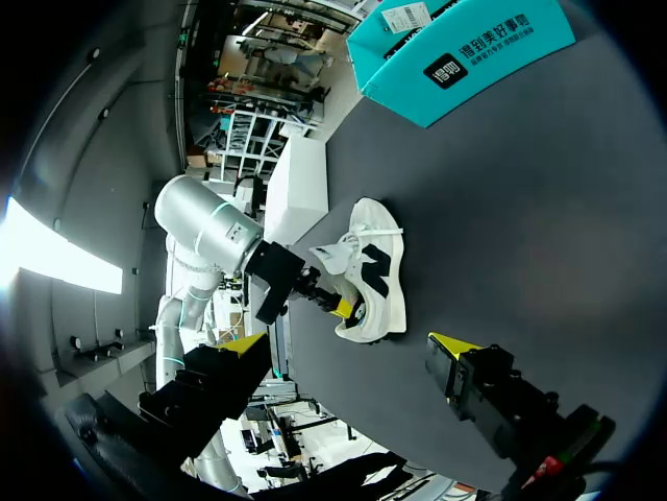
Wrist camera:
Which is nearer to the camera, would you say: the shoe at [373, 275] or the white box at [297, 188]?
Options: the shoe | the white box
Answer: the shoe
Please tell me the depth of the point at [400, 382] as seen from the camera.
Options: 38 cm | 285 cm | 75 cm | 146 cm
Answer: 38 cm
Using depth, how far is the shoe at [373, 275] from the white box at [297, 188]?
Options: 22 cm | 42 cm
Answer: 42 cm
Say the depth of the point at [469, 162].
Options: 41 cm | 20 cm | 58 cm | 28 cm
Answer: 28 cm
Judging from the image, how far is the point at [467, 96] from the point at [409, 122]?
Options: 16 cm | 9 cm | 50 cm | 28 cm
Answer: 16 cm
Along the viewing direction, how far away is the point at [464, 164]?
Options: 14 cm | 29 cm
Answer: 29 cm
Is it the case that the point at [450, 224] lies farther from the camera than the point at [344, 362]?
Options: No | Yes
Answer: No
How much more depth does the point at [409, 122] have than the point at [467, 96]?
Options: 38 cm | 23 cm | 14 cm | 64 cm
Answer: 14 cm
